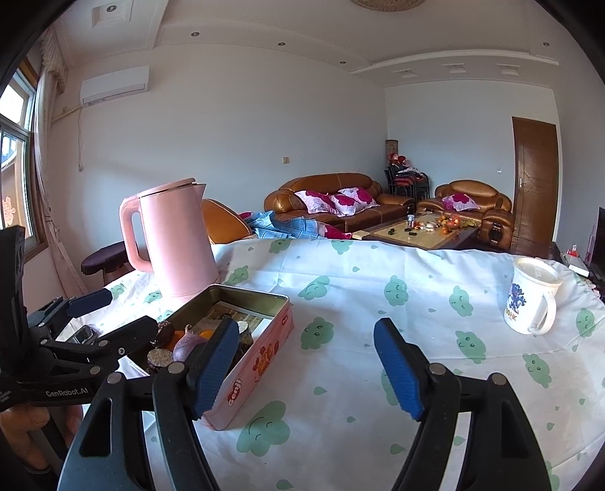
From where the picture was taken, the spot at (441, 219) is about 1849 millimeters away.
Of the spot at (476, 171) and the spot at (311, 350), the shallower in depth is the spot at (311, 350).
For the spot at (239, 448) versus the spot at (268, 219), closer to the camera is the spot at (239, 448).
